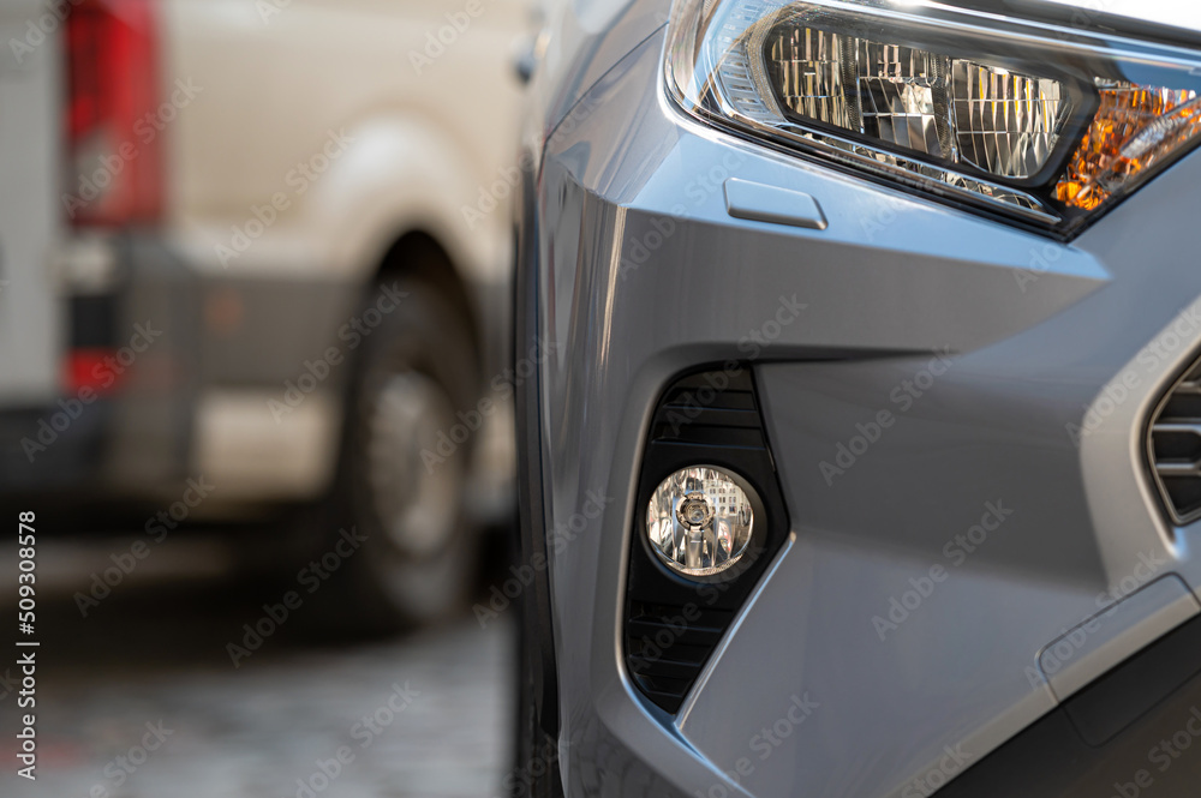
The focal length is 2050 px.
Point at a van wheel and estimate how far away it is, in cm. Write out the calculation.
Location: (405, 469)
Edge pixels: (395, 630), (419, 282)
Size in the image = √((419 - 395)² + (630 - 282)²) = 349 px
Real size ≈ 62.4 cm
Distance from the camera = focal length × real size / size in the image = 2050 × 62.4 / 349 = 366.5 cm
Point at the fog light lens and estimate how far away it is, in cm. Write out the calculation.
Location: (699, 521)
Edge pixels: (693, 576), (706, 466)
Size in the image = √((706 - 693)² + (576 - 466)²) = 111 px
Real size ≈ 9.5 cm
Distance from the camera = focal length × real size / size in the image = 2050 × 9.5 / 111 = 175.5 cm
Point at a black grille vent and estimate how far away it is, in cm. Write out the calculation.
Location: (664, 595)
Edge pixels: (662, 708), (729, 370)
Size in the image = √((729 - 662)² + (708 - 370)²) = 345 px
Real size ≈ 29.1 cm
Distance from the camera = focal length × real size / size in the image = 2050 × 29.1 / 345 = 172.9 cm
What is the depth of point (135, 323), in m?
2.952
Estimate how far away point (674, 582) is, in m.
1.734
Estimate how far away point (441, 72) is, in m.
3.728
